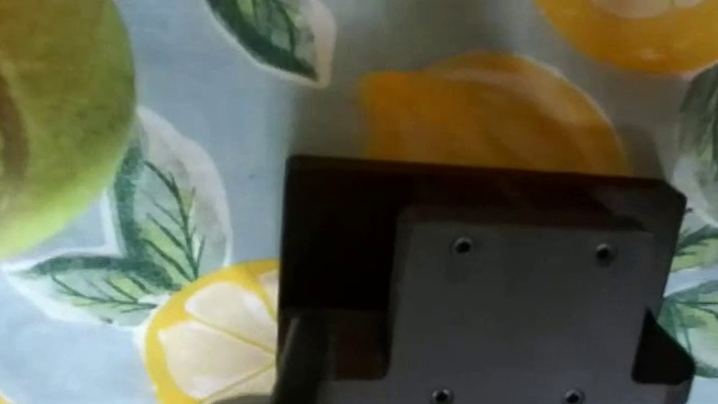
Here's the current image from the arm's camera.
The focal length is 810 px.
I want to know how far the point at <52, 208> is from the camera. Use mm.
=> 142 mm
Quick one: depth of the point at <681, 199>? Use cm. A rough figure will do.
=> 20 cm
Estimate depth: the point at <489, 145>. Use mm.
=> 201 mm
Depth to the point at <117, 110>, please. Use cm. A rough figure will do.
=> 15 cm
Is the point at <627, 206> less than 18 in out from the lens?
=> yes
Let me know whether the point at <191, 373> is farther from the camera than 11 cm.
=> yes
